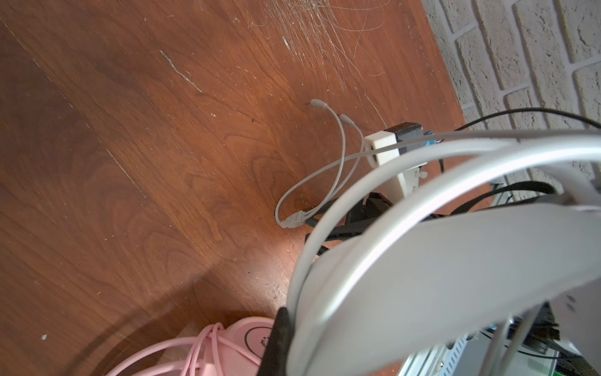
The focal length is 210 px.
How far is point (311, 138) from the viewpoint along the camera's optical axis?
30.1 cm

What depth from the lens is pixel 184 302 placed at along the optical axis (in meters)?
0.223

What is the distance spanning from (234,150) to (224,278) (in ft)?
0.456

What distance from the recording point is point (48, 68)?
18.4 centimetres

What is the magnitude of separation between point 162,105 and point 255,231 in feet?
0.532

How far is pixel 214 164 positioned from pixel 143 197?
7.6cm

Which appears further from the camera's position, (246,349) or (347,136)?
(347,136)

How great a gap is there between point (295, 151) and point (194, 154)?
12.6 cm

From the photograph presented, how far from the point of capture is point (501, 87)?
1.497 ft

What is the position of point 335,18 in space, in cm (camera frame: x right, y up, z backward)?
(6.2, 25.7, -32.8)

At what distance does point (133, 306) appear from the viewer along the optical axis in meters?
0.203

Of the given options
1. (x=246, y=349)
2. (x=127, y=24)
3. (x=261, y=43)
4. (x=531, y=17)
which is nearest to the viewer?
(x=246, y=349)

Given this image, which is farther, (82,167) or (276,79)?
(276,79)

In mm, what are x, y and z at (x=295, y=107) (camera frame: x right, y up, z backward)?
(0, 113, -291)

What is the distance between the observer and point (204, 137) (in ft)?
0.781

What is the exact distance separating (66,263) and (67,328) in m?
0.053

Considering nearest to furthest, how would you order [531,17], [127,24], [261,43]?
[127,24], [261,43], [531,17]

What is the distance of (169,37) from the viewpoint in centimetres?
22.6

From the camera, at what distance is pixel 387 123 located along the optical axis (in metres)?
0.373

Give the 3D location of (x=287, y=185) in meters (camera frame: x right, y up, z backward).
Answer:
(-0.011, 0.013, -0.280)

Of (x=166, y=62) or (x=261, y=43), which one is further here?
(x=261, y=43)

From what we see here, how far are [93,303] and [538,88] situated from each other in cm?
76.2

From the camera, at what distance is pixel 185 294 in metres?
0.223
